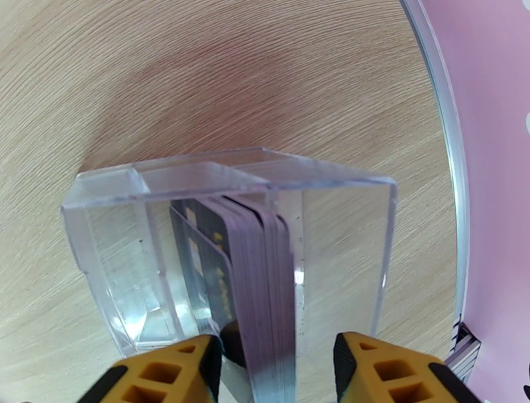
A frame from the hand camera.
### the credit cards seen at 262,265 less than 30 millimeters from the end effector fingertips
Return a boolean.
false

